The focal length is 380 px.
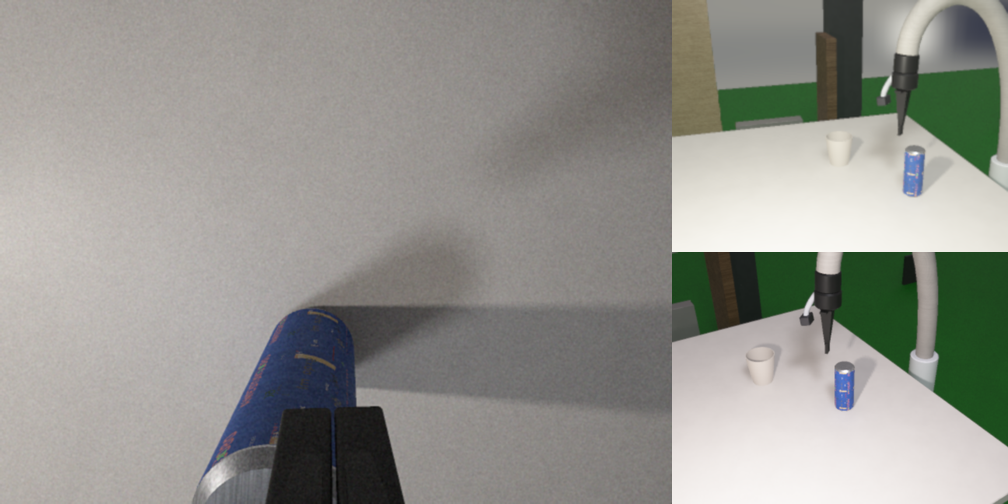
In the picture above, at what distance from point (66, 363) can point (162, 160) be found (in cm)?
15.0

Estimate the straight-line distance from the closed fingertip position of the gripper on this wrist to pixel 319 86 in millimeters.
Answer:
188

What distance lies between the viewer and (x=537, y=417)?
0.823 ft

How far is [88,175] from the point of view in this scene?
230 millimetres

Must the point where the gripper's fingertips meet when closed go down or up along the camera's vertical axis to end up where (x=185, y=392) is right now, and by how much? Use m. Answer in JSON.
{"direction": "down", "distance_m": 0.057}

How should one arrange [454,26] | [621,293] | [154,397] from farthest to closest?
[154,397] → [621,293] → [454,26]

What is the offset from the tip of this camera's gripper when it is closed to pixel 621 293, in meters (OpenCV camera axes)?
(0.175, -0.011, 0.152)

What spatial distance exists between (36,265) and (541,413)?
0.336 metres

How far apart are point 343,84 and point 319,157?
42 millimetres

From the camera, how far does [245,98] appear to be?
22.0cm

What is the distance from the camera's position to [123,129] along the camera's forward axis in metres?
0.224

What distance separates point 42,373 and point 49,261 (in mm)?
78

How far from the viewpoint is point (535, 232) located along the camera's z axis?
229 millimetres

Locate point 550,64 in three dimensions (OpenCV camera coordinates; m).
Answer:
(0.118, -0.104, 0.212)

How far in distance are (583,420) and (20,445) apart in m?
0.381

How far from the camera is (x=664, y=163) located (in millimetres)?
220

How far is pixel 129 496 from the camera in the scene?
27.0cm

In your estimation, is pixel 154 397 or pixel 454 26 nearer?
pixel 454 26

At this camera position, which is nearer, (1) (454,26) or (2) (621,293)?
(1) (454,26)

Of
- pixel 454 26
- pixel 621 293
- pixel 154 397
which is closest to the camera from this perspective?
pixel 454 26

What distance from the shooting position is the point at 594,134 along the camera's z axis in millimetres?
218

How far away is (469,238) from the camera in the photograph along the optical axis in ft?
0.757

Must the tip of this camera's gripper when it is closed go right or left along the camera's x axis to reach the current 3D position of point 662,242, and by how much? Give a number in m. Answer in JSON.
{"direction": "right", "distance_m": 0.195}

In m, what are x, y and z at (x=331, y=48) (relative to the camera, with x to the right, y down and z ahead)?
(-0.002, -0.114, 0.213)

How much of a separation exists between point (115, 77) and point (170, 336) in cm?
15.8

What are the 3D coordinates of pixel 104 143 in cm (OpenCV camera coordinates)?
(-13.7, -6.4, 22.6)
